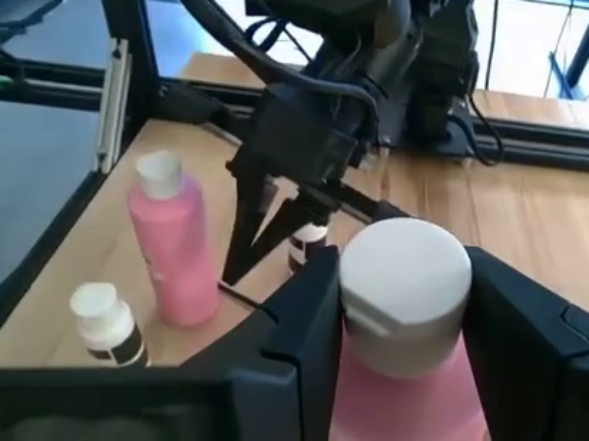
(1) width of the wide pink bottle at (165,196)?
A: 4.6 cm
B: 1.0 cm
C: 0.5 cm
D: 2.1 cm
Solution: A
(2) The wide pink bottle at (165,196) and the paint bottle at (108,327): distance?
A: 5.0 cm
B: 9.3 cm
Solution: B
